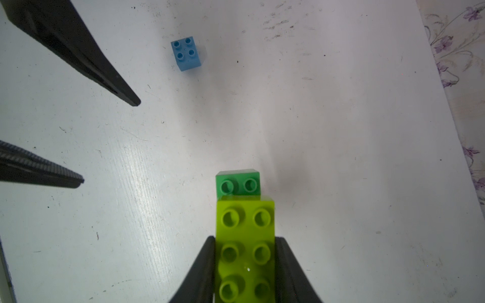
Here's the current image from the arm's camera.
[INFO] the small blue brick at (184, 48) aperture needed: 0.031 m
